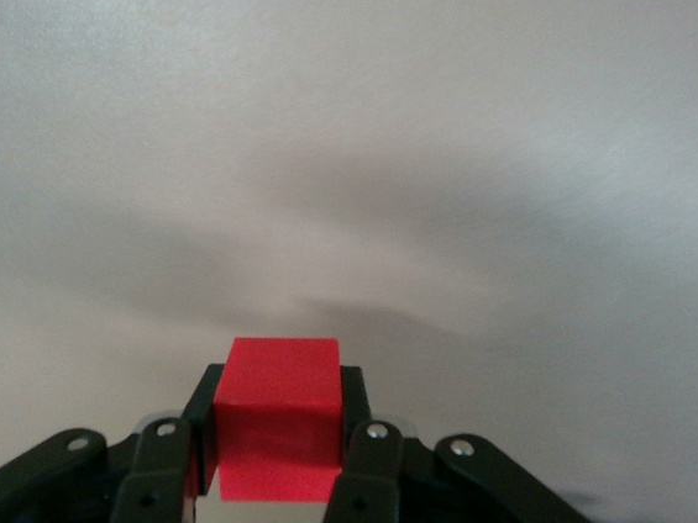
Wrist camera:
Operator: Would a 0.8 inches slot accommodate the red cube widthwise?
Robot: No
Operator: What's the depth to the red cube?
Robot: About 5 inches
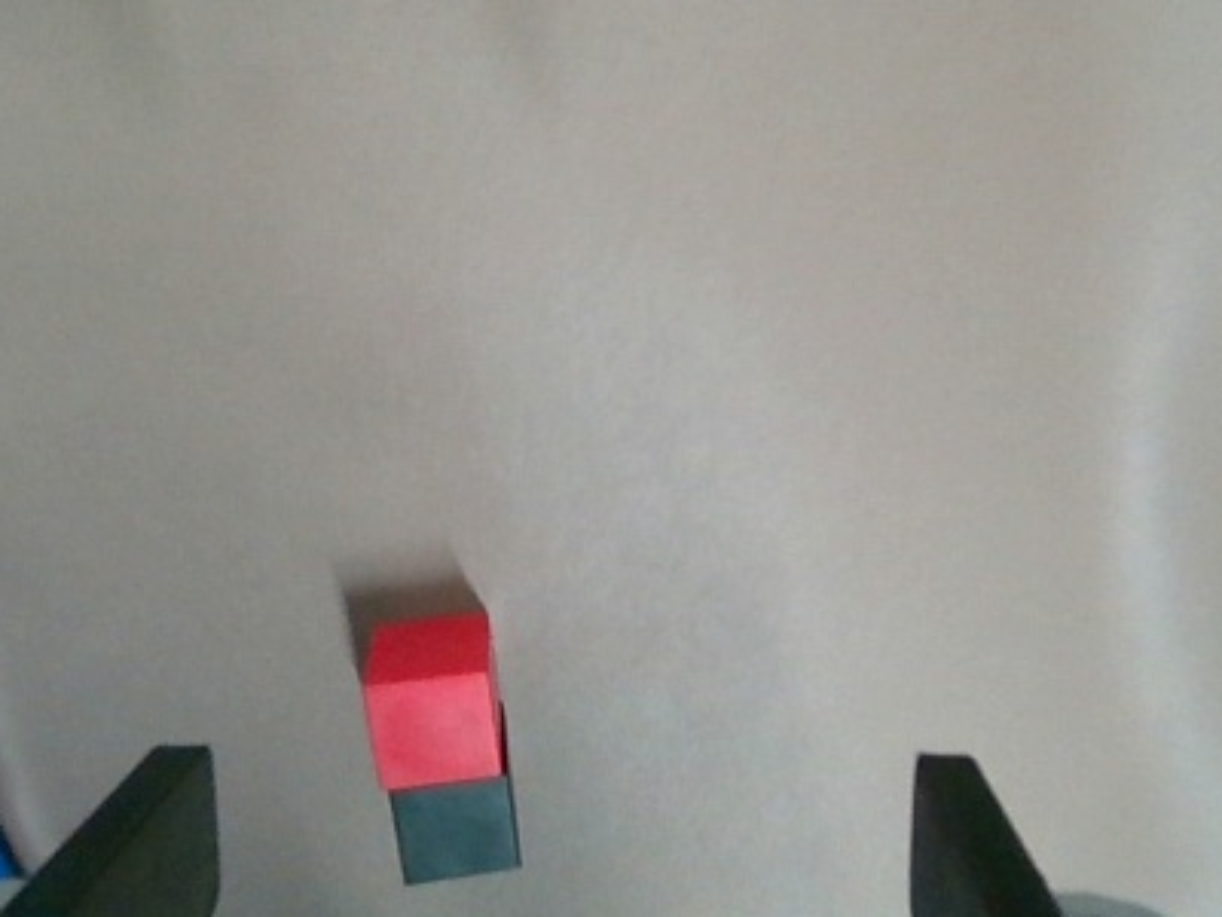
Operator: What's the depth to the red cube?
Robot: About 13 inches
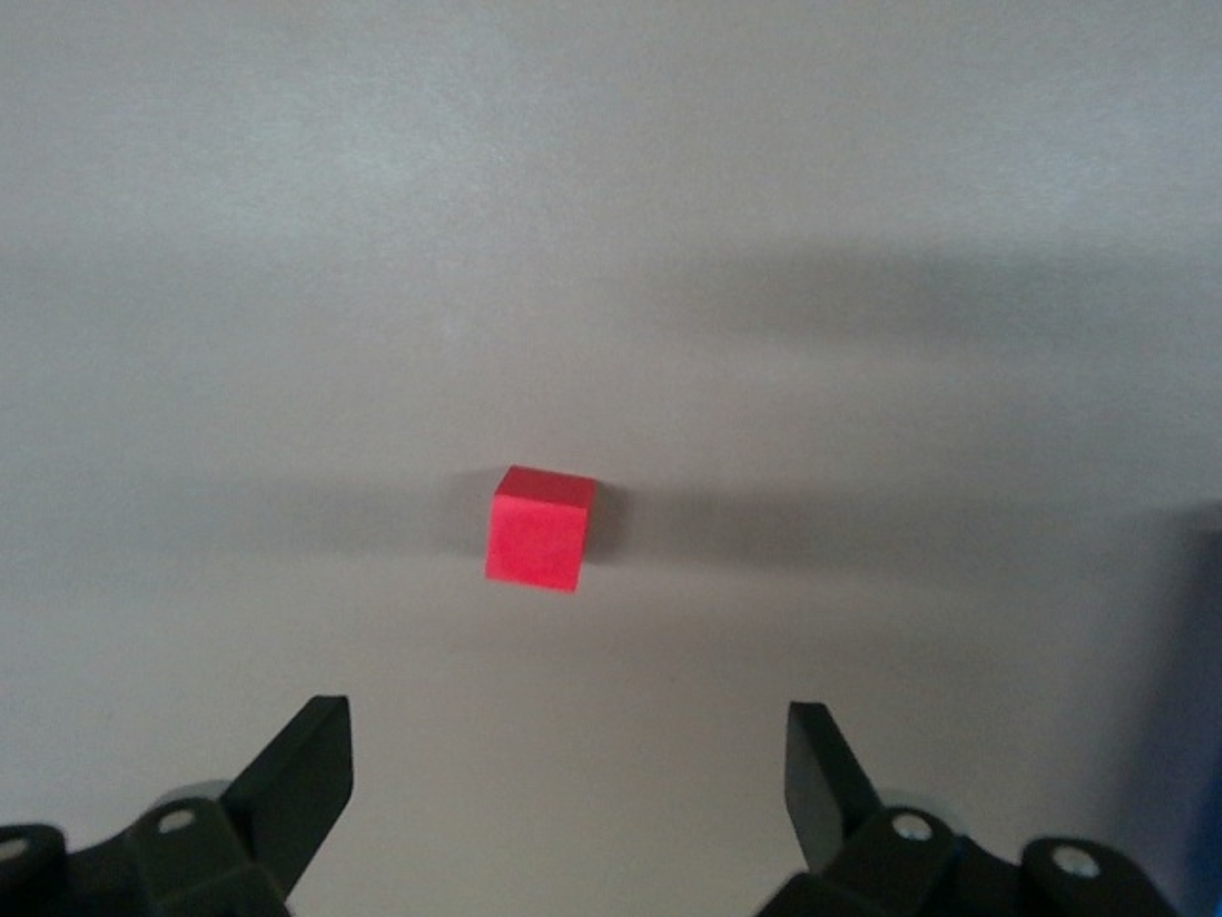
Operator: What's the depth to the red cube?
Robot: About 10 inches
